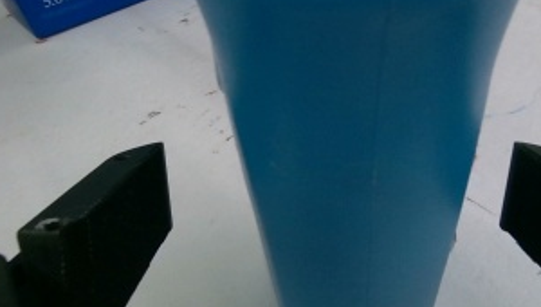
closer one? pixel (536, 100) / pixel (82, 251)
Answer in a sentence.
Answer:
Pixel (82, 251) is nearer the lens.
Which is the more distant of pixel (49, 22) and the bottle at (361, 130)? Answer in a sentence.
Answer:
Pixel (49, 22) is the farther one.
Let me know the depth of pixel (505, 268). Tell me briefly.
Answer:
Maybe 16.8 cm.
As seen in the photo, which lies farther from the camera: pixel (428, 259) or pixel (175, 284)? Answer in a sentence.
Answer:
Pixel (175, 284) lies farther out.
At what distance from the camera does pixel (531, 38) appear? Answer in a sentence.
Answer:
It's 29.1 cm away.
Calculate the distance from pixel (175, 284) to the bottle at (361, 130). Answer in a sentence.
Answer:
They're about 15.8 cm apart.
